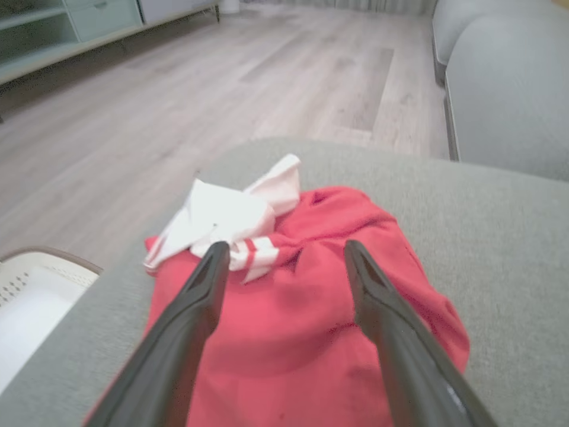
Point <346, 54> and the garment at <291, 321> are 204cm apart.
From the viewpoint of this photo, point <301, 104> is 130cm away.
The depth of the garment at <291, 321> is 11cm.
